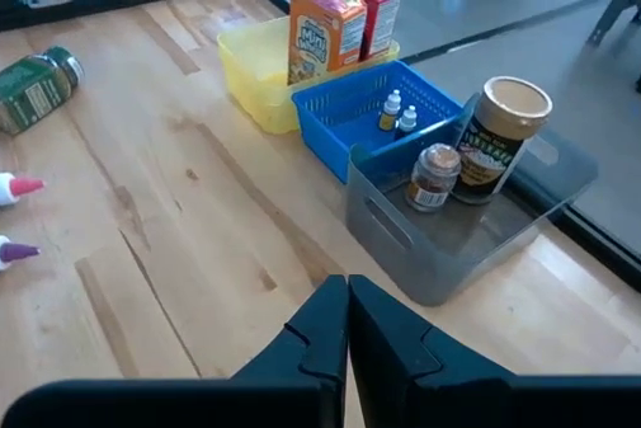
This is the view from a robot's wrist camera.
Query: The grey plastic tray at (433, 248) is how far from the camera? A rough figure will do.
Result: The range from the camera to the grey plastic tray at (433, 248) is 29 centimeters.
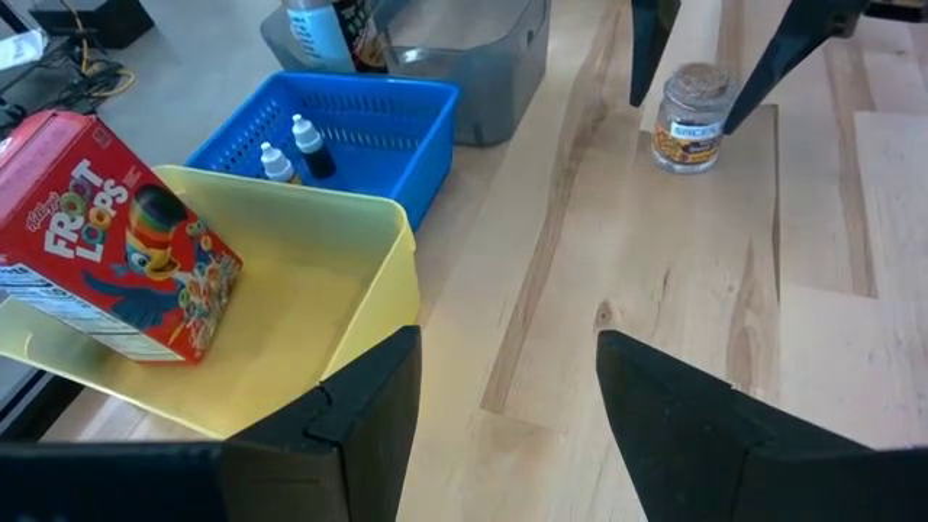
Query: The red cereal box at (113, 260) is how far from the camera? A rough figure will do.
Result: The range from the camera to the red cereal box at (113, 260) is 22 centimeters.
